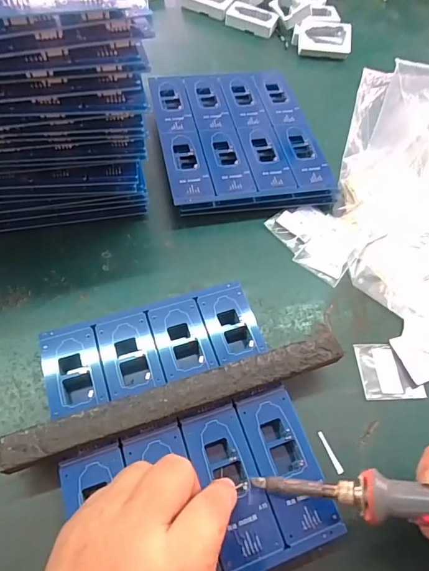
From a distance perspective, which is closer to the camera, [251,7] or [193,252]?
[193,252]

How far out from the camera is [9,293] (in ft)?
1.10

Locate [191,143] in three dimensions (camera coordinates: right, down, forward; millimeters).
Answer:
(-23, -144, 406)

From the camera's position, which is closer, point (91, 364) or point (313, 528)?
point (313, 528)

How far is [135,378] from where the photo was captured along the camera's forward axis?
11.48 inches

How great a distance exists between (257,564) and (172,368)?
0.437 feet

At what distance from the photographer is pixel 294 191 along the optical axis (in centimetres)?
39.1

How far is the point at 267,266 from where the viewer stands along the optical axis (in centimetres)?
36.9

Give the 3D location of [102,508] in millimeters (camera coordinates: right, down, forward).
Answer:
(-58, 115, 207)

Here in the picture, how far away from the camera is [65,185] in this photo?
12.94 inches

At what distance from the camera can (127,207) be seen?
378 mm

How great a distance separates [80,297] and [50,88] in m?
0.16

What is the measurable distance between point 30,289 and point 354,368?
0.28 metres

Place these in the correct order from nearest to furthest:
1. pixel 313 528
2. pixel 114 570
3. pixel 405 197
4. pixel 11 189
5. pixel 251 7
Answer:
pixel 114 570, pixel 313 528, pixel 11 189, pixel 405 197, pixel 251 7

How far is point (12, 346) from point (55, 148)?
0.511 feet

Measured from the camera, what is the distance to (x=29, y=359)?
310 millimetres

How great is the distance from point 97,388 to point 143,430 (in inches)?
1.75

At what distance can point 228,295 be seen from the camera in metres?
0.33

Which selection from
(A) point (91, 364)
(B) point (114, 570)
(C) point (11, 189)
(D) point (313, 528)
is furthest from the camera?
(C) point (11, 189)

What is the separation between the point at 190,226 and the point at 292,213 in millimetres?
103

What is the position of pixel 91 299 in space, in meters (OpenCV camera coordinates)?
(-0.104, 0.012, 0.338)

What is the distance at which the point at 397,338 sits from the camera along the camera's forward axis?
1.133ft
